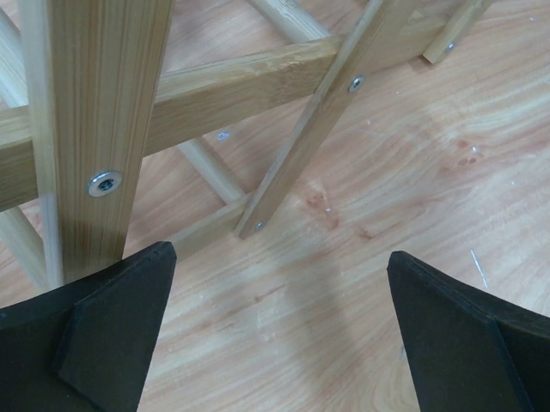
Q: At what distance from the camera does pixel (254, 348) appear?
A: That's 22.5 centimetres.
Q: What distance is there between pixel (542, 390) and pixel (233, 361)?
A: Around 19.2 centimetres.
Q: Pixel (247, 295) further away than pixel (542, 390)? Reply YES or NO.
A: YES
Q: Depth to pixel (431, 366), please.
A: About 10.5 centimetres.
